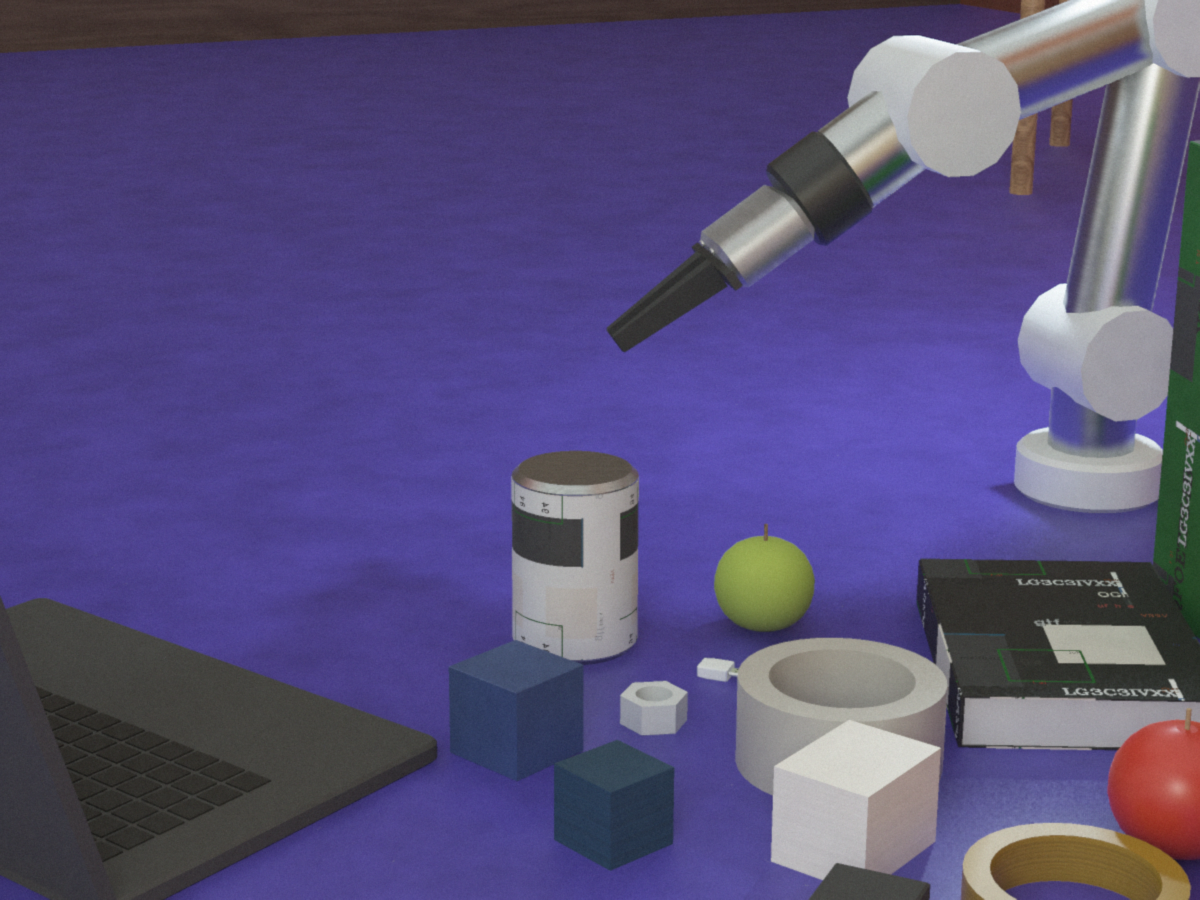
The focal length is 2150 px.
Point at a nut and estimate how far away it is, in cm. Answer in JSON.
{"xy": [653, 708], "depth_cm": 115.6}
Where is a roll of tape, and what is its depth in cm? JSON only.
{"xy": [836, 685], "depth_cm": 115.8}
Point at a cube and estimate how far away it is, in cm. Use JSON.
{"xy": [613, 804], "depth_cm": 100.8}
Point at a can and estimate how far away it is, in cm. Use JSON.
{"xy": [575, 554], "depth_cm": 122.6}
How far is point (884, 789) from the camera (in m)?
0.993
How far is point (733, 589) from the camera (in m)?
1.277
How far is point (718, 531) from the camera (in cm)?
147.2
